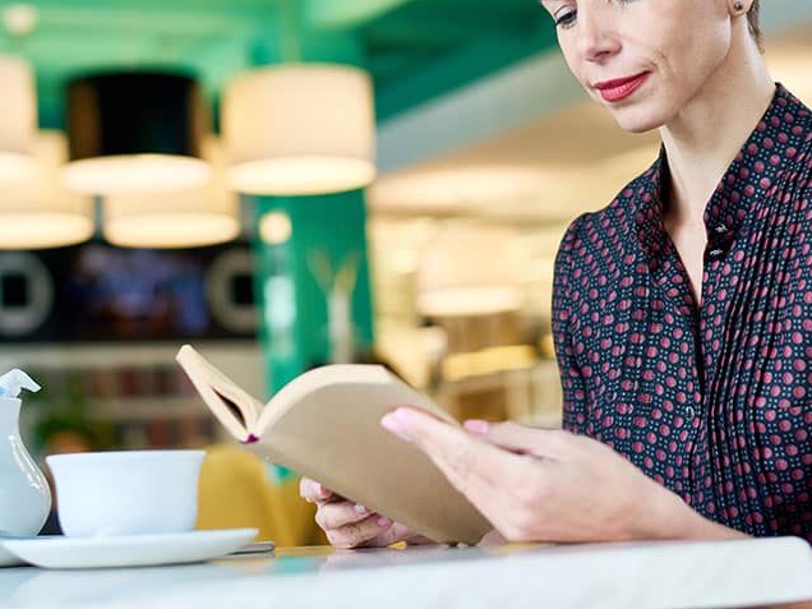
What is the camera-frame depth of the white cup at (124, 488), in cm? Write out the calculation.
Edge pixels: (55, 496), (198, 490)
Real span across the view ≈ 10.6 cm
Span in the image = √((198 - 55)² + (496 - 490)²) = 143 px
Focal length ≈ 1580 px
Depth = focal length · real span / span in the image = 1580 · 10.6 / 143 = 117.1 cm
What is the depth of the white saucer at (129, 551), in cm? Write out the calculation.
Edge pixels: (7, 550), (255, 538)
Real span across the view ≈ 17.1 cm
Span in the image = √((255 - 7)² + (550 - 538)²) = 248 px
Depth = focal length · real span / span in the image = 1580 · 17.1 / 248 = 108.9 cm
